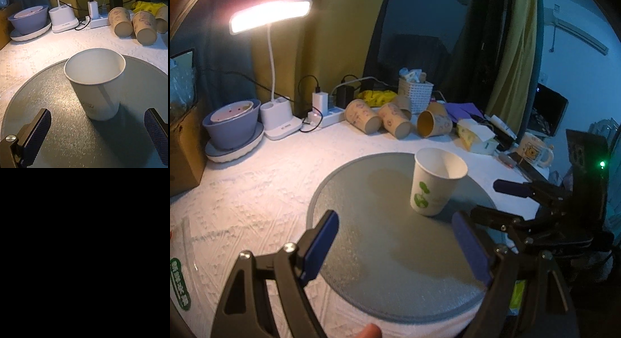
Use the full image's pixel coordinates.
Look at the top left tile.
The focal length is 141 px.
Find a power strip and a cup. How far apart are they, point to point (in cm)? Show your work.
Power strip: at (97, 20), depth ≈ 45.6 cm
Cup: at (97, 84), depth ≈ 13.3 cm
Offset in the image plane ≈ 18.6 cm
Depth offset = 45.6 − 13.3 = 32.3 cm
Straight-line distance = √(offset in the image plane² + depth offset²) = √(18.6² + 32.3²) = 37.3 cm
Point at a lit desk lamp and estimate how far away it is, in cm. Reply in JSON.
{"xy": [58, 17], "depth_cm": 48.3}
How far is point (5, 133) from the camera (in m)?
0.182
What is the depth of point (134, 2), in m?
0.503
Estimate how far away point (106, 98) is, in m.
0.152
